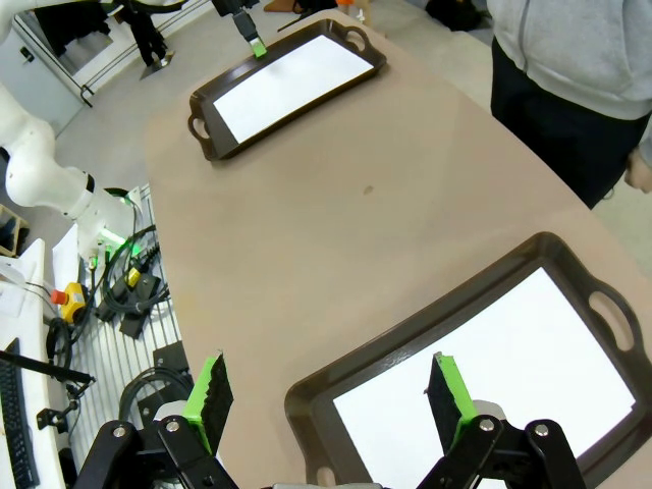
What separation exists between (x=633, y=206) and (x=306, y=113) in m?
1.425

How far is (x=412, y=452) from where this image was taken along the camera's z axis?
14.03 inches

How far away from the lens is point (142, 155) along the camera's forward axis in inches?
91.74

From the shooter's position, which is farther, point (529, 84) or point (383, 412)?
point (529, 84)

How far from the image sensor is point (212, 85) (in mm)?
769

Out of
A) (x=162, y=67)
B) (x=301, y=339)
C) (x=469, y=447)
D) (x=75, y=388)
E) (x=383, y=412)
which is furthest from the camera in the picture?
(x=162, y=67)

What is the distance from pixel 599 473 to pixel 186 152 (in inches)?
34.06

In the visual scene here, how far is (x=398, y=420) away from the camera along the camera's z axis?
37.8 cm

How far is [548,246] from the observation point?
1.285 feet

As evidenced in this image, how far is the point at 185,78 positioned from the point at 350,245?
2853 millimetres

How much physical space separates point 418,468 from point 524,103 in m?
0.620

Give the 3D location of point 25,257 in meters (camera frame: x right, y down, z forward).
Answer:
(-1.024, 0.013, 0.945)

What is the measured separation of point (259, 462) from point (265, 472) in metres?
0.016

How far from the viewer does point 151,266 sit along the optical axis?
0.799m

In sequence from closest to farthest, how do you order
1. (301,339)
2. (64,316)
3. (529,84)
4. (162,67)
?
1. (301,339)
2. (529,84)
3. (64,316)
4. (162,67)

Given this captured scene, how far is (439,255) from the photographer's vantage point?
0.455 metres

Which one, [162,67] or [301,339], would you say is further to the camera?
[162,67]

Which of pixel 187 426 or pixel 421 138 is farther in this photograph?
pixel 421 138

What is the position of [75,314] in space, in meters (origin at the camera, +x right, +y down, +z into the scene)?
(-0.642, 0.155, 0.775)

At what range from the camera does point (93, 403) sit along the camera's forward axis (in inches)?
26.78

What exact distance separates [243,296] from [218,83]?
54.3cm

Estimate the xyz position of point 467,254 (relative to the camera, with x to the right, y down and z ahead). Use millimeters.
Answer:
(176, 1, 444)

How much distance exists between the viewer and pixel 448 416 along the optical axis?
0.107 metres
